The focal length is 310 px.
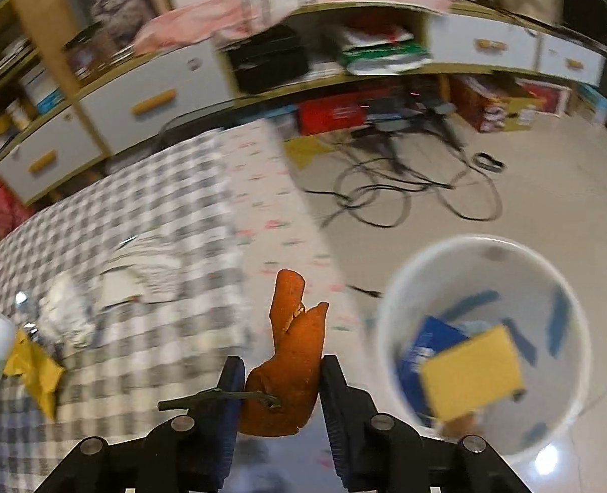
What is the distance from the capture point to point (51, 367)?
0.187 m

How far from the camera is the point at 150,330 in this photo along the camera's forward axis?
0.731ft

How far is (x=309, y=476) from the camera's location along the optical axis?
146mm

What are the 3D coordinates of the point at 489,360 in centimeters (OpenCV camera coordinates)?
(15.9, 8.9, 21.4)

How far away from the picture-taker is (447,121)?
0.774 meters

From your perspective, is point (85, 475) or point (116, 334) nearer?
point (85, 475)

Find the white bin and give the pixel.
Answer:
(577,351)

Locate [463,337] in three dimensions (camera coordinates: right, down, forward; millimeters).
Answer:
(155, 82, 260)

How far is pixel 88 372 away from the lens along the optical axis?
20.6 cm

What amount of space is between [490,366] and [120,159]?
939mm

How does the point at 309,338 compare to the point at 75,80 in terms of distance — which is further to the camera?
the point at 75,80

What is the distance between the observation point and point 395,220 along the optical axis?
665mm

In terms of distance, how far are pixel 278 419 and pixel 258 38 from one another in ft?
2.611

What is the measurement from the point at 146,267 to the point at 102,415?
134 millimetres

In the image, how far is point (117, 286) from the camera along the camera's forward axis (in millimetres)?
245

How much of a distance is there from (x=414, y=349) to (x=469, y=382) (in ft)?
0.232

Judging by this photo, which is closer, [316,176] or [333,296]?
[333,296]

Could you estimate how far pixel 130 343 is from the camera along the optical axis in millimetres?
218

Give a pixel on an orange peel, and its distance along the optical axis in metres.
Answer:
[291,361], 0.117 metres
